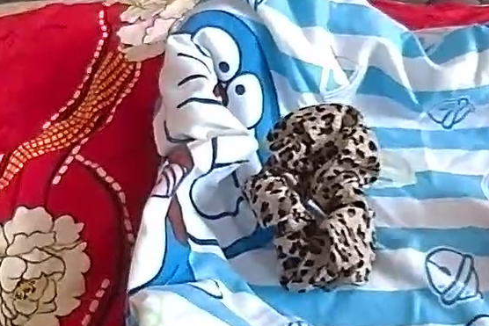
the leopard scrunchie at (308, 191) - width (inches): 2.4
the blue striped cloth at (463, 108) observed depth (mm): 348
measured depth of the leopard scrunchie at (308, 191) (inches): 11.2
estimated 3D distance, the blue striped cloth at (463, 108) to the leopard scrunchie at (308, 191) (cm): 13.6
